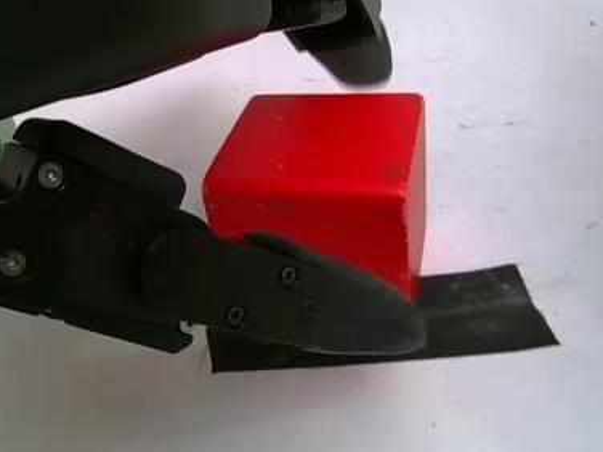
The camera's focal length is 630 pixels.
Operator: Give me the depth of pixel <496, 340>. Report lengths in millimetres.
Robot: 160 millimeters
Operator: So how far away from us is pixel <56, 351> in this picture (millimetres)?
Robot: 161 millimeters
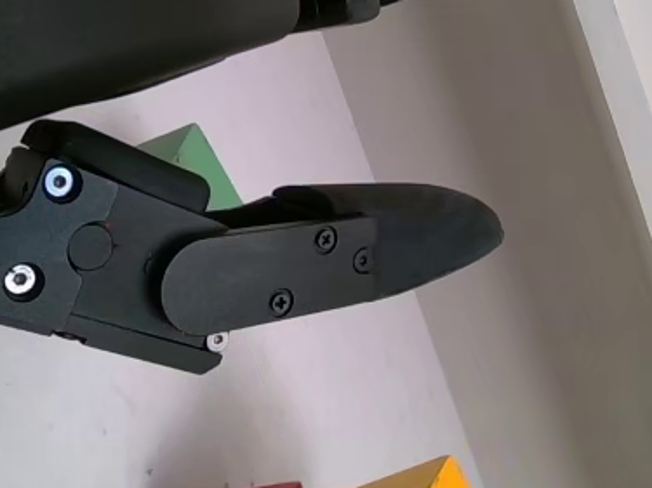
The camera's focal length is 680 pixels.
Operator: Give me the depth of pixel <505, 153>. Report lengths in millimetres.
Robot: 565 millimeters
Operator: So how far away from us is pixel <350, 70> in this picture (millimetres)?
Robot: 565 millimeters
